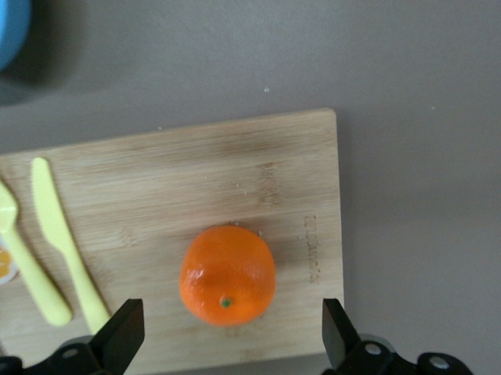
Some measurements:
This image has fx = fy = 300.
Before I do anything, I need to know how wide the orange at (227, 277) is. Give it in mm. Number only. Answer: 69
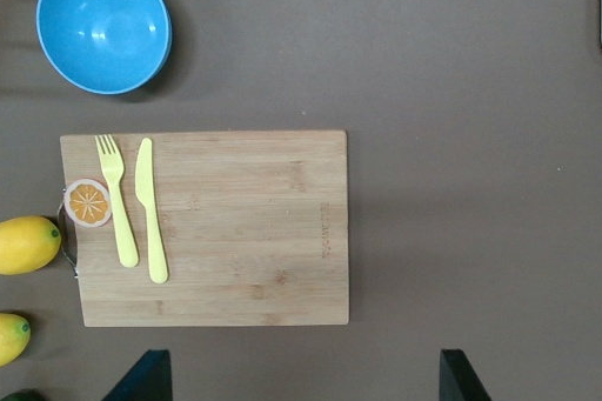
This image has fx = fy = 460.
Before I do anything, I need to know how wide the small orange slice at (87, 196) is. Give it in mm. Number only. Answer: 53
